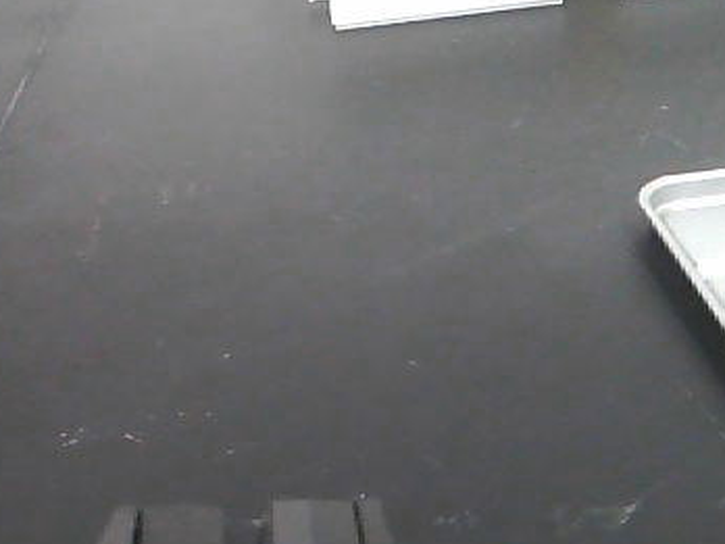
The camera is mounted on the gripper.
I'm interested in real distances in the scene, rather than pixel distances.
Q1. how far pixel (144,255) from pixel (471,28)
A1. 25.3 cm

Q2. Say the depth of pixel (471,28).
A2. 57.6 cm

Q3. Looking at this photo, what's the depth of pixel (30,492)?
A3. 30.3 cm

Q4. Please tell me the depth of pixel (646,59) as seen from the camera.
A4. 52.1 cm

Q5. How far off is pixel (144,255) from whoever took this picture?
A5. 41.2 cm

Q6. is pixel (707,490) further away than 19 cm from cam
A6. yes

